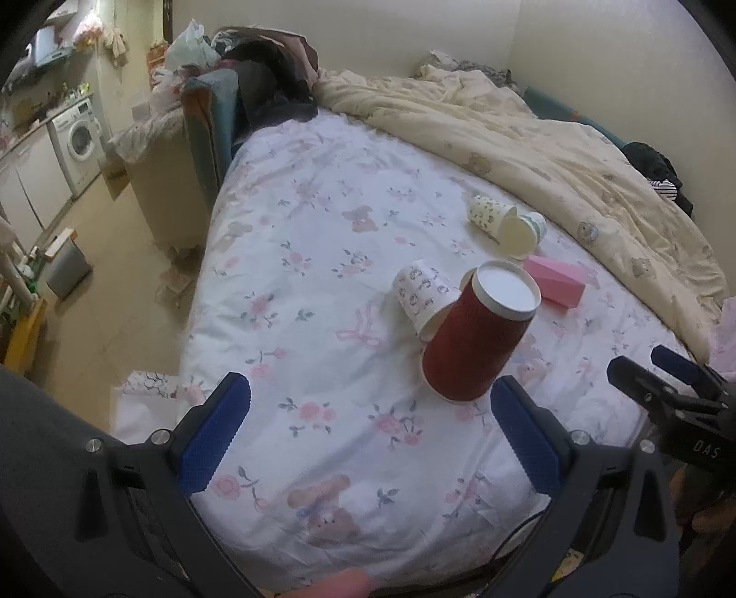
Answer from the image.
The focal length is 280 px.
the surface at (131, 231) rearward offset from the surface at (591, 368): 74.7 centimetres
measured depth of the surface at (353, 528): 16.6 centimetres
estimated depth of the surface at (531, 359): 29.7 centimetres
the surface at (228, 189) camera distance: 44.1 centimetres
the surface at (316, 377) distance to camera: 25.9 centimetres
viewer distance to the surface at (343, 252): 38.0 centimetres
